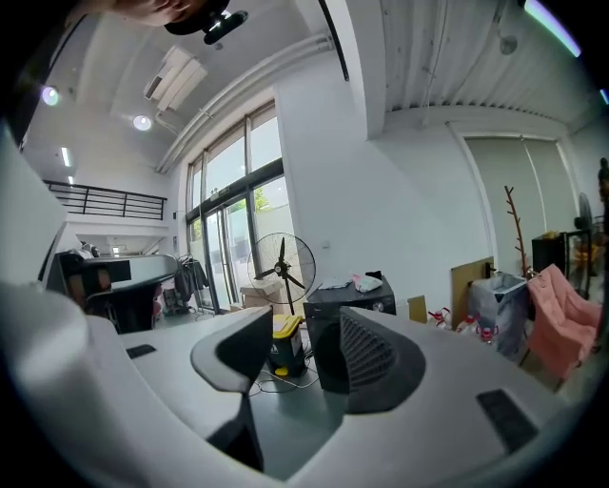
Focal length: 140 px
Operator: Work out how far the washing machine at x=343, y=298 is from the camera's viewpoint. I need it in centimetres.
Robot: The washing machine at x=343, y=298 appears at a camera distance of 94.8 cm.
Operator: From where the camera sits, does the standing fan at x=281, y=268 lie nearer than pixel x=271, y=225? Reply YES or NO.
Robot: YES
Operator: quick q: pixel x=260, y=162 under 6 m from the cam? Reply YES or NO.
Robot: YES
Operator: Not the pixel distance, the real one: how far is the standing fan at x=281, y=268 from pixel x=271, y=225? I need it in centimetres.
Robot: Measured in 3D, the distance from the standing fan at x=281, y=268 to pixel x=271, y=225 is 115.0 cm.
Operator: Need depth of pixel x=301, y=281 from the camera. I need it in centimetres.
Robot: The depth of pixel x=301, y=281 is 181.7 cm.
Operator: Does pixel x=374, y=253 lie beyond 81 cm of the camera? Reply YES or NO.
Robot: YES
